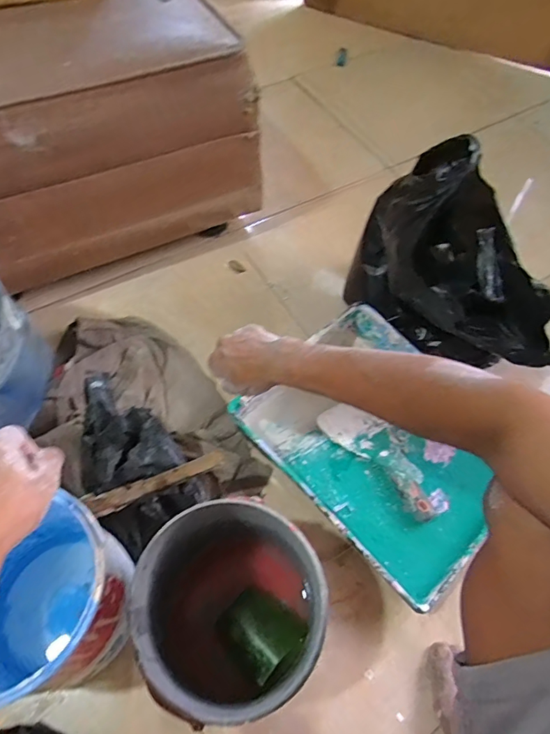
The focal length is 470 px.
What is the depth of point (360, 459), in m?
0.63
